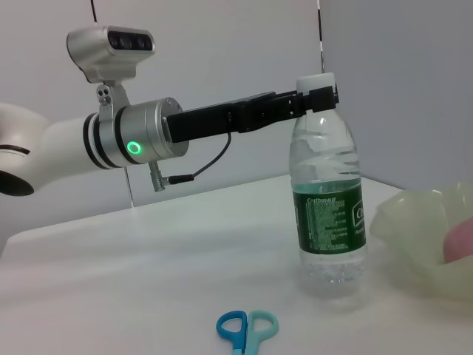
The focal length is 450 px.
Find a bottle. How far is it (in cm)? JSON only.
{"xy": [324, 166], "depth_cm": 38.9}
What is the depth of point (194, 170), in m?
0.846
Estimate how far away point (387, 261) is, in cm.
48.9
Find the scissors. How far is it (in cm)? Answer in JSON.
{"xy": [247, 340], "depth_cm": 36.9}
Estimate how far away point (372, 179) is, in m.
0.799
